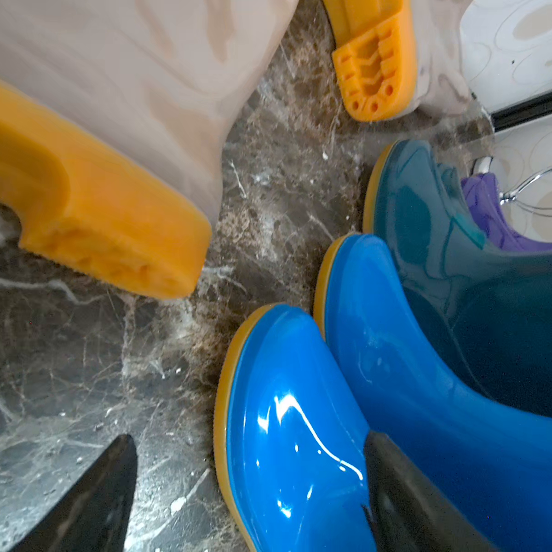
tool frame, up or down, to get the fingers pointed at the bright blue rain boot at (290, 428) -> It's down.
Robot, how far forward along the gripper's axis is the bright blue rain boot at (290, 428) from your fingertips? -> 2.1 inches more.
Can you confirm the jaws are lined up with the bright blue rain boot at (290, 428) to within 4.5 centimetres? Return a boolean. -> false
